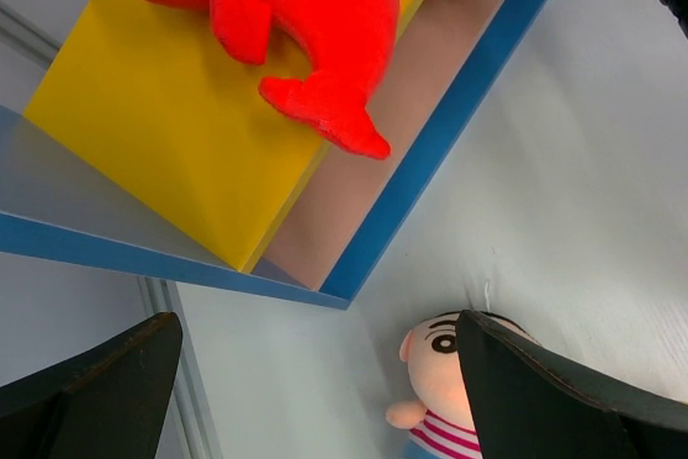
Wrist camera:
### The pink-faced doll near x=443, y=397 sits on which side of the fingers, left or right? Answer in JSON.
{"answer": "right"}

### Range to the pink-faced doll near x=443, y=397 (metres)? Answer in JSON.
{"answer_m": 0.40}

